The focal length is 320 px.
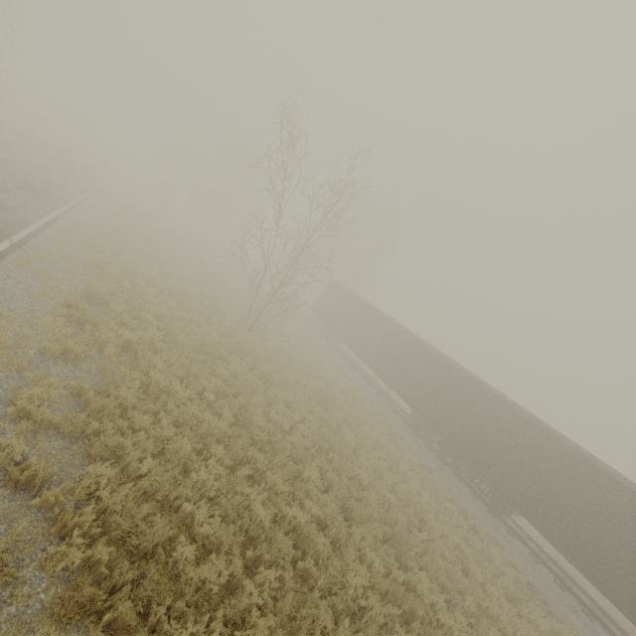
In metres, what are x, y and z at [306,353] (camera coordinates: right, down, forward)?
(-0.77, 2.37, 21.39)

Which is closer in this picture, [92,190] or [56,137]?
[92,190]

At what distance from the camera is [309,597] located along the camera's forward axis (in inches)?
227

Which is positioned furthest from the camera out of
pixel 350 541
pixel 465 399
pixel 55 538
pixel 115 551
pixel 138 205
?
pixel 138 205

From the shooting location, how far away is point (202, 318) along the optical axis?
1443cm

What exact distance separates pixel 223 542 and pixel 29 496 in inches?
122

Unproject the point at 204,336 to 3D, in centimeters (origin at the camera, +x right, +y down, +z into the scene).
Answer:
(-463, 75, 1295)

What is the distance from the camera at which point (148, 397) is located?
27.5ft

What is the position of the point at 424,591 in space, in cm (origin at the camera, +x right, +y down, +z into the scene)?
(265, 679, 789)

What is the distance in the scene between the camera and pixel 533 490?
13.9 m

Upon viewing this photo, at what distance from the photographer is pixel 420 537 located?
1016 cm

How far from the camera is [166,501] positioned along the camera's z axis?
5.98 m

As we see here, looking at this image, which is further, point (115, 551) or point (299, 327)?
point (299, 327)

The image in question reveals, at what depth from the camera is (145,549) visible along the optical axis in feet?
15.9

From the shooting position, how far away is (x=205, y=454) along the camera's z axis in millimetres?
7426

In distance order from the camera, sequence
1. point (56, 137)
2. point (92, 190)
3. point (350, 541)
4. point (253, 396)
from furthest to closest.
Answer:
point (56, 137) > point (92, 190) > point (253, 396) > point (350, 541)

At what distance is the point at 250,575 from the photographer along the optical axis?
5.85 m

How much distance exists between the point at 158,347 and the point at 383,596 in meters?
9.17

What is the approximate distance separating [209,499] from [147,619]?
242 cm

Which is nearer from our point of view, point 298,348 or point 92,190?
point 298,348

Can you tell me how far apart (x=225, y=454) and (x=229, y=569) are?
3173 millimetres

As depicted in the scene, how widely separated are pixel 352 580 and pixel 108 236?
18.9 metres
